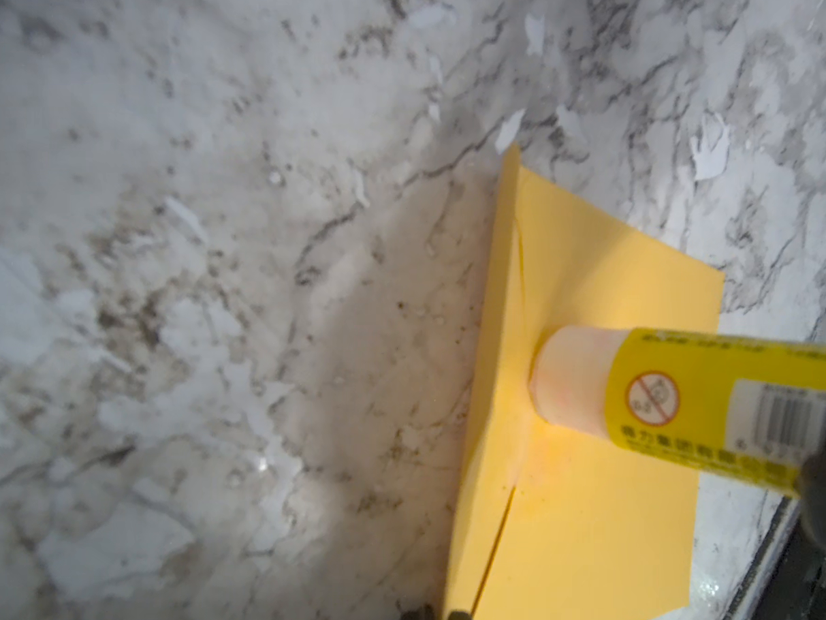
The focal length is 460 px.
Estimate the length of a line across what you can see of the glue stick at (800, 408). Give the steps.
Physical size ≈ 2.0 cm
Endpoints: (794, 489), (806, 344)
Size in pixels = √((806 − 794)² + (489 − 344)²) = 145 px
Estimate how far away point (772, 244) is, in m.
0.17
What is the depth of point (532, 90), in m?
0.10
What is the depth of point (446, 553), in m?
0.10
